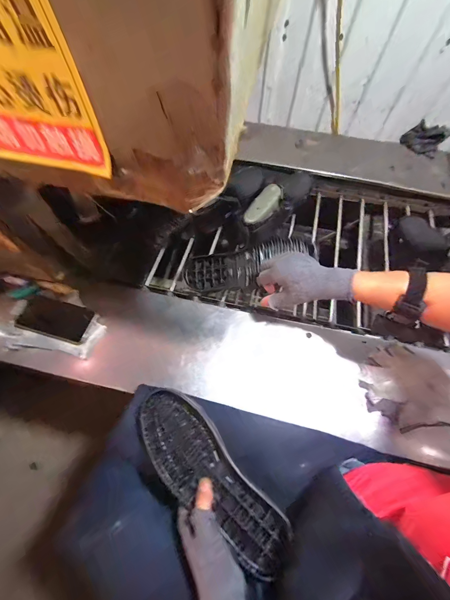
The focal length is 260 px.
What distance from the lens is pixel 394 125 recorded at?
85.0 centimetres

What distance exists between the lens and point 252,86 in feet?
2.683

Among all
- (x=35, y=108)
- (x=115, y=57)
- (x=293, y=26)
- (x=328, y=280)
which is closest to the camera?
(x=115, y=57)

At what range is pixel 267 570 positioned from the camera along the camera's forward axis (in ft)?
1.141

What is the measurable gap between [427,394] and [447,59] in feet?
2.868

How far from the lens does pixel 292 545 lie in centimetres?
35.2

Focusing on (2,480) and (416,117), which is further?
(2,480)

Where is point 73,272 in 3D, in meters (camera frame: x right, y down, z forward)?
(-0.348, -0.063, 0.597)

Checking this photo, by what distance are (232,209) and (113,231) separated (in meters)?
0.299

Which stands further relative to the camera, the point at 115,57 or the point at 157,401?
the point at 157,401

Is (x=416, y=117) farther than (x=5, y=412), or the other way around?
(x=5, y=412)

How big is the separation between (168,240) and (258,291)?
0.864 feet

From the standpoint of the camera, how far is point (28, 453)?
1132 millimetres

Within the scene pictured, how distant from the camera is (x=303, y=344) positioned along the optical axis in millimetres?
565

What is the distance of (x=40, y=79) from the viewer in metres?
0.213

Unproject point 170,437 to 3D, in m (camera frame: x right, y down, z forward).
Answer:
(-0.091, 0.229, 0.431)

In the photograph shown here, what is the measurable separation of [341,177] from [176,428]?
800 mm

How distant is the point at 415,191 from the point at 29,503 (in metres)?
1.846

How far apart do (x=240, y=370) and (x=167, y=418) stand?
176 mm

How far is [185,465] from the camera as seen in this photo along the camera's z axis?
16.36 inches

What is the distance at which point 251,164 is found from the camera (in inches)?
30.47

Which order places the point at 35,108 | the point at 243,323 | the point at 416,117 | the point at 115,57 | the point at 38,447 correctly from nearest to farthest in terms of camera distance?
the point at 115,57
the point at 35,108
the point at 243,323
the point at 416,117
the point at 38,447

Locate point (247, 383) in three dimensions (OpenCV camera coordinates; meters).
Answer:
(0.046, 0.173, 0.538)
